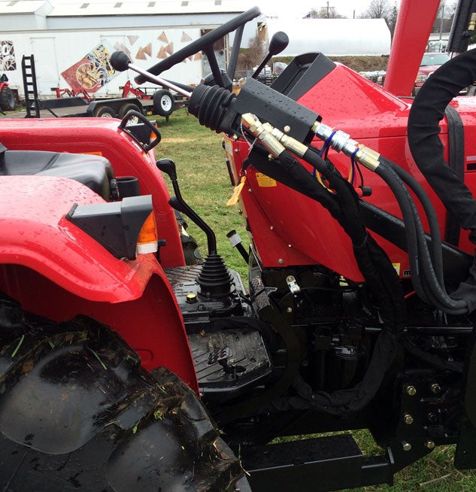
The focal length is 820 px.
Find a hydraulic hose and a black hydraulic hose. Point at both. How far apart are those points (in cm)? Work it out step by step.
Hydraulic hose: at (419, 248), depth: about 180.2 cm
Black hydraulic hose: at (364, 243), depth: about 185.1 cm
Offset in the image plane: about 11.4 cm
Depth offset = 185.1 - 180.2 = 4.9 cm
Total distance = sqrt(offset in the image plane^2 + depth offset^2) = sqrt(11.4^2 + 4.9^2) = 12.4 cm
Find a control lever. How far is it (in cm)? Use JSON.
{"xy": [273, 50], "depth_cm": 204.1}
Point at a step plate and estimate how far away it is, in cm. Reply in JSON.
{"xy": [238, 356], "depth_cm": 217.6}
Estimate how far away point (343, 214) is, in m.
1.805
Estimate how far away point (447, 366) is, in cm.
207.6
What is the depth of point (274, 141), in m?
1.703
